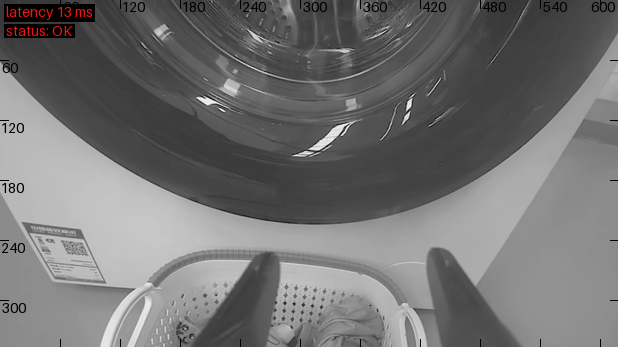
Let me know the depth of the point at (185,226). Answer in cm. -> About 44.5 cm.
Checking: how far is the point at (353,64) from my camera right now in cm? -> About 36.1 cm.
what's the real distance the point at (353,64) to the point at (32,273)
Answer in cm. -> About 52.3 cm.
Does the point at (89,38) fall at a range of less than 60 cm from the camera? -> Yep.
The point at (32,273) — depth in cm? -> About 55.4 cm.
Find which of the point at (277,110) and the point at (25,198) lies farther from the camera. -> The point at (25,198).
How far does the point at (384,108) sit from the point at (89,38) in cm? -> About 23.8 cm.
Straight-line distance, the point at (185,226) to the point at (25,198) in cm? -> About 16.3 cm.
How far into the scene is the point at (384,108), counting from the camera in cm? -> About 33.9 cm.
